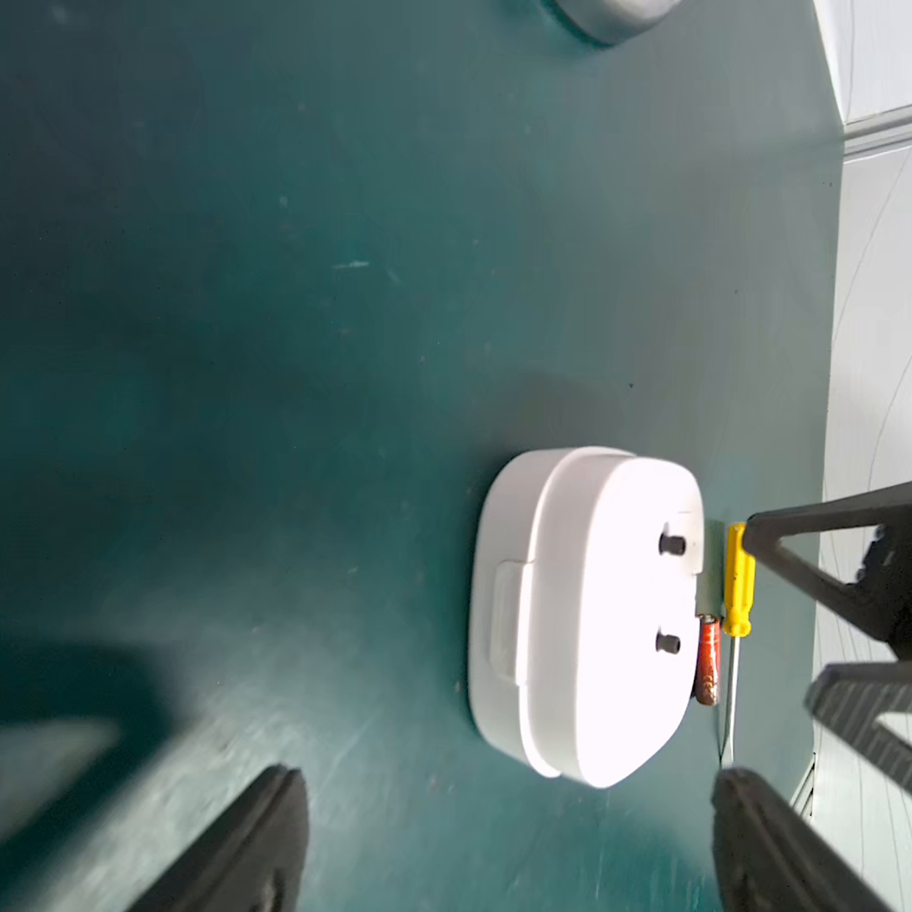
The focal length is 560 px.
What lateral offset do the fingertips have to make up to be aligned with the yellow-handled screwdriver? Report lengths in centimetres. Reply in plain English. -> Seen from the wrist camera, the yellow-handled screwdriver is offset from the fingertips by 14.3 cm to the right.
Let me know the depth of the yellow-handled screwdriver. Report lengths in centimetres. Reply in plain English. -> The yellow-handled screwdriver sits 34.4 cm from the camera.
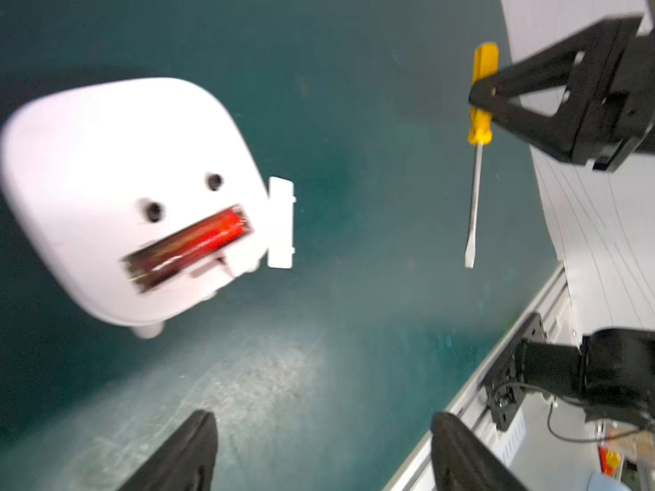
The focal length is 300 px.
What lateral offset do the fingertips have to make up to be aligned with the yellow-handled screwdriver? Report lengths in centimetres. Reply in plain English. -> Seen from the wrist camera, the yellow-handled screwdriver is offset from the fingertips by 12.4 cm to the right.
Let me know the depth of the battery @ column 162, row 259. Report lengths in centimetres. Reply in plain English. -> The battery sits 12.1 cm from the camera.
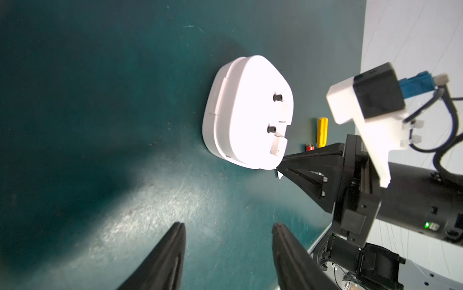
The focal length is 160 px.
What lateral offset do the fingertips have to make up to be aligned with the yellow-handled screwdriver? Report lengths in centimetres. Reply in plain English. -> Seen from the wrist camera, the yellow-handled screwdriver is offset from the fingertips by 18.7 cm to the right.
Let me know the depth of the yellow-handled screwdriver. Report lengths in centimetres. Reply in plain English. -> The yellow-handled screwdriver sits 32.6 cm from the camera.
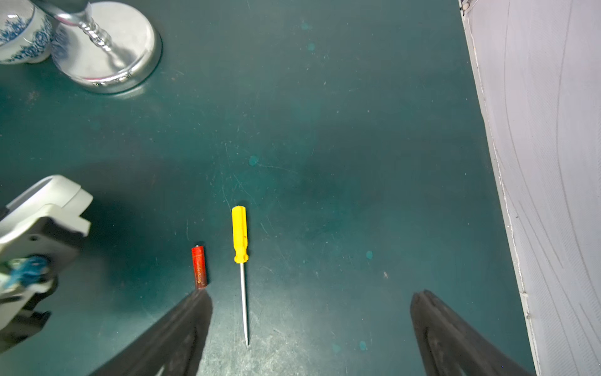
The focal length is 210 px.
What lateral offset do the fingertips have to make up to be aligned with the red battery? Report lengths in centimetres. Reply in plain English. -> Seen from the wrist camera, the red battery is offset from the fingertips by 14.3 cm to the left.
Let me know the depth of the red battery. Report lengths in centimetres. Reply in plain English. -> The red battery sits 28.2 cm from the camera.
